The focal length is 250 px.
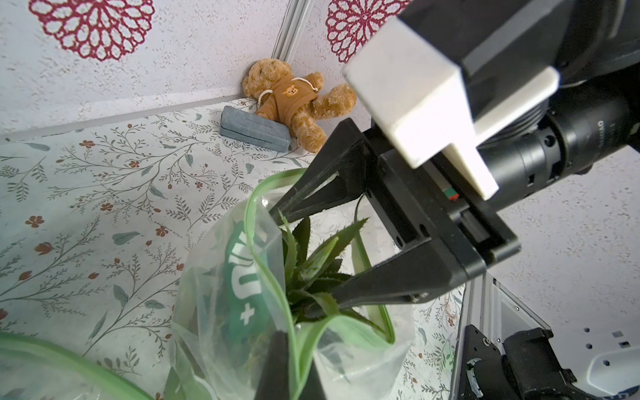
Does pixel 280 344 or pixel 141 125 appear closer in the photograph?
pixel 280 344

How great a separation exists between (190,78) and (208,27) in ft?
0.351

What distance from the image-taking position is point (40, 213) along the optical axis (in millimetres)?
279

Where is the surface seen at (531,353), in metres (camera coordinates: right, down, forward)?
(0.308, 0.211, 0.399)

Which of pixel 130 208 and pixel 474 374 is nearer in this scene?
pixel 130 208

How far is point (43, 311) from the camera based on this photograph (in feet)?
0.759

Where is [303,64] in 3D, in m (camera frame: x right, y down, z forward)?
(-0.054, -0.376, 0.738)

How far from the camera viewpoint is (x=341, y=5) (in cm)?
63.0

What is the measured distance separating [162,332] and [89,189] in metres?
0.223

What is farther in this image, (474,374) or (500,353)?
(500,353)

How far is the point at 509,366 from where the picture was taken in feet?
1.405

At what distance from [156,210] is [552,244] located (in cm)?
79.6

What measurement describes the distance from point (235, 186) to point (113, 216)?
191 millimetres

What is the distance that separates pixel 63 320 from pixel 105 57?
1.255 feet

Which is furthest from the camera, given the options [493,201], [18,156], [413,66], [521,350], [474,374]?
[474,374]

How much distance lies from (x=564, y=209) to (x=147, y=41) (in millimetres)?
870

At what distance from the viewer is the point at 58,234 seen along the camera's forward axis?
27.6cm

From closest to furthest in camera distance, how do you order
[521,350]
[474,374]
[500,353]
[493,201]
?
1. [493,201]
2. [521,350]
3. [474,374]
4. [500,353]

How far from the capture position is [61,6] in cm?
30.3

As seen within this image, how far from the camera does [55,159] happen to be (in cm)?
32.5

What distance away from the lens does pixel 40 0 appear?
0.933 ft

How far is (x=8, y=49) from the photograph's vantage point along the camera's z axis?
283mm

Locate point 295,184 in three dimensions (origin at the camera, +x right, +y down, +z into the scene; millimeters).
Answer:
(-17, -9, 159)
